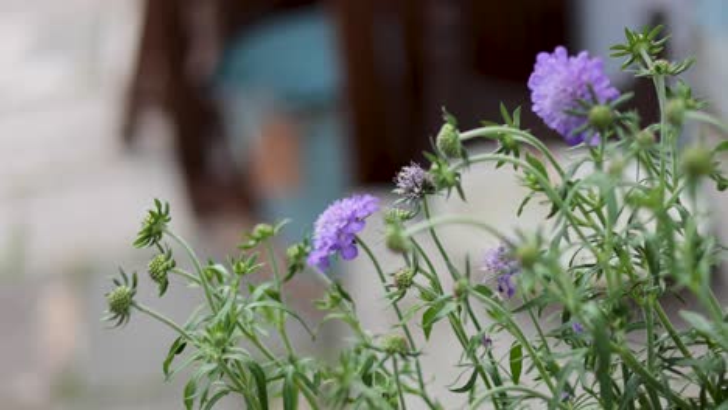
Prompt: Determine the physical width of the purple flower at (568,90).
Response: 4.7 cm

